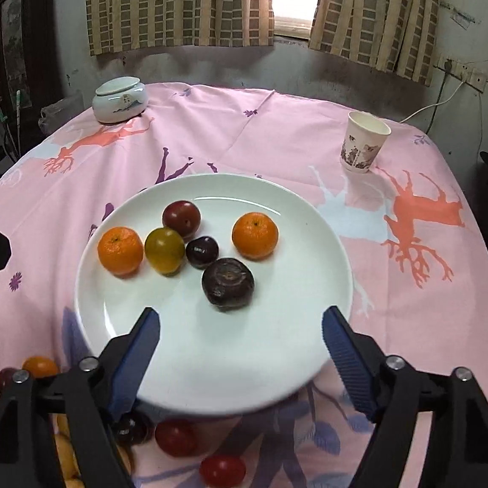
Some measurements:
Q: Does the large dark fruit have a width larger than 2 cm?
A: yes
